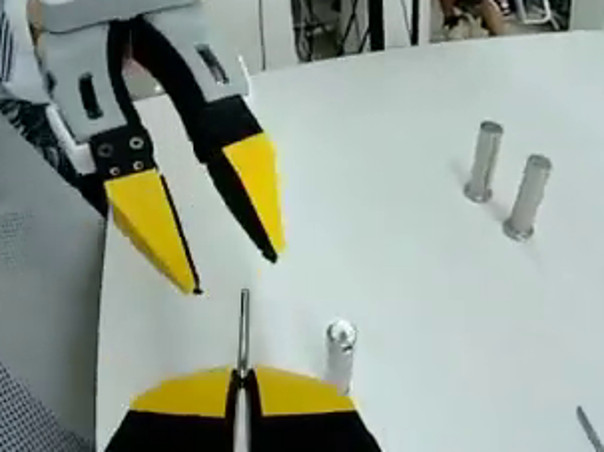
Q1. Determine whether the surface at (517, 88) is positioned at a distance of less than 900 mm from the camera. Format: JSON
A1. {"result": true}

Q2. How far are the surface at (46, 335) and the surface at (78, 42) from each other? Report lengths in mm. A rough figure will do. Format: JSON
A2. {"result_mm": 205}

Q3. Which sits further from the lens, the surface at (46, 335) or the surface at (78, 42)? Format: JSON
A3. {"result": "surface at (46, 335)"}

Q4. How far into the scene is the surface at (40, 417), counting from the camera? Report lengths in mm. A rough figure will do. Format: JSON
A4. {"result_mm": 213}

